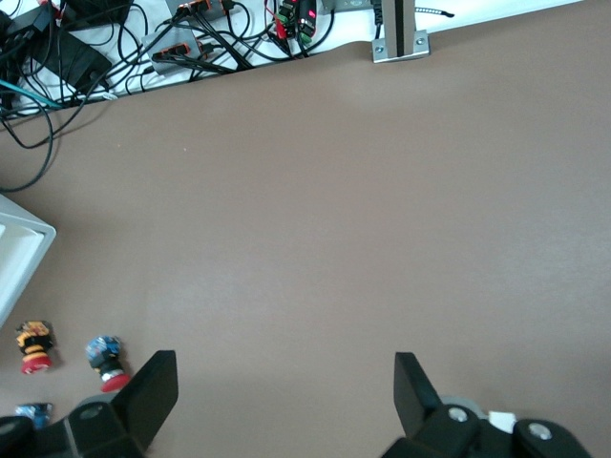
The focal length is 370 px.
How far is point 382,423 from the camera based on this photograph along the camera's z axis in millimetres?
447

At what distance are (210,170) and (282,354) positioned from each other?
0.999 feet

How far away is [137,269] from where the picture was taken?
584mm

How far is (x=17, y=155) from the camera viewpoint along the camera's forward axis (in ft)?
2.337

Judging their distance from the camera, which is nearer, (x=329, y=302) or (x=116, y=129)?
(x=329, y=302)

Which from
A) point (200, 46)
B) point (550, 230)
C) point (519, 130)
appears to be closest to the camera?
point (550, 230)

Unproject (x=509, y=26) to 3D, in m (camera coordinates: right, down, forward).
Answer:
(0.283, -0.292, 0.517)

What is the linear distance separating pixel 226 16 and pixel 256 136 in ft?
0.818

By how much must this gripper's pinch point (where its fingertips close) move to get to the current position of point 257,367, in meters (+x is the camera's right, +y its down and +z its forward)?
(-0.059, 0.121, 0.337)

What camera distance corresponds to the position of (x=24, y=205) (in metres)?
0.677

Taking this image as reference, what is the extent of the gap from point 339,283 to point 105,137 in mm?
501

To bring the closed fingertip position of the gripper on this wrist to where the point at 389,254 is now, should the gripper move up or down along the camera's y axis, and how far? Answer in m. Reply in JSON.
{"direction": "up", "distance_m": 0.034}

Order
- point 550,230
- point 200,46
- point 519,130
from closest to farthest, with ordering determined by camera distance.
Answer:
1. point 550,230
2. point 519,130
3. point 200,46

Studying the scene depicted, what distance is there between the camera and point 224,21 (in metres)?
0.649

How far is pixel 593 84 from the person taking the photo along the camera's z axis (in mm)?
471

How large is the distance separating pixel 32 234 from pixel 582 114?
0.840 m

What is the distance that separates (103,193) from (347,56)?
0.467 metres

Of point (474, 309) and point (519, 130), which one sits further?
point (519, 130)

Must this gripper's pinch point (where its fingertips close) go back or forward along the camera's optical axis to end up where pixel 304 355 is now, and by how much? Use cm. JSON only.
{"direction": "forward", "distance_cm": 32.4}

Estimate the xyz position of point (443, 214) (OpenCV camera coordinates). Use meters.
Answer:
(0.177, -0.025, 0.484)

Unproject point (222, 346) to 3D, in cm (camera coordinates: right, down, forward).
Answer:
(-12.0, 16.0, 52.0)

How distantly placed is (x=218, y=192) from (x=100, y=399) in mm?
486

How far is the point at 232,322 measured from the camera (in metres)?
0.524

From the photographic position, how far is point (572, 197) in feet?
1.473

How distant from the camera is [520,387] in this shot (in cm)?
41.9

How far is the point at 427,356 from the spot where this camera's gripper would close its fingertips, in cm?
33.8
